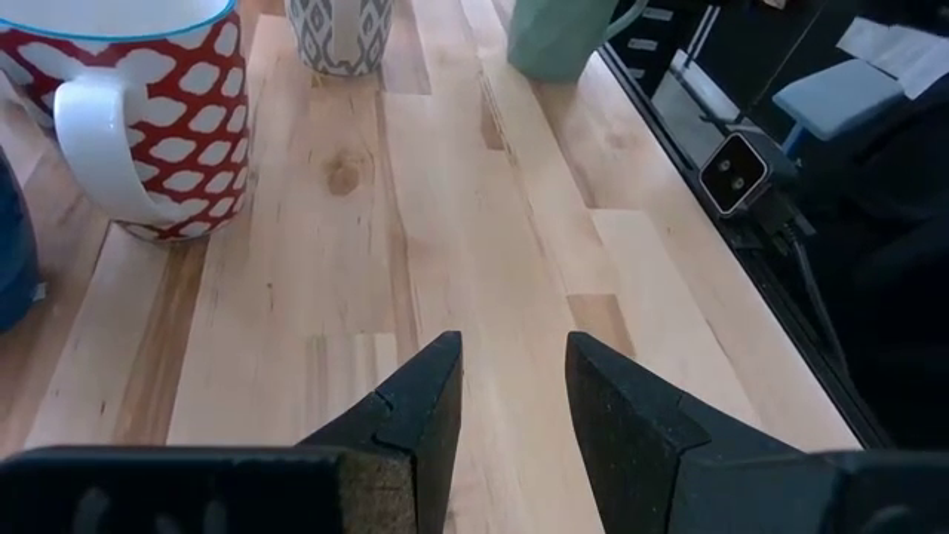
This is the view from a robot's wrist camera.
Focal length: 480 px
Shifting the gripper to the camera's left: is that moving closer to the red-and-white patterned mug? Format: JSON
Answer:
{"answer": "yes"}
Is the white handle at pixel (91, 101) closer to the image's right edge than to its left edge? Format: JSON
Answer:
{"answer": "no"}
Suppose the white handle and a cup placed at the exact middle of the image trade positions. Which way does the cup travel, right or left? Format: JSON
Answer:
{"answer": "left"}
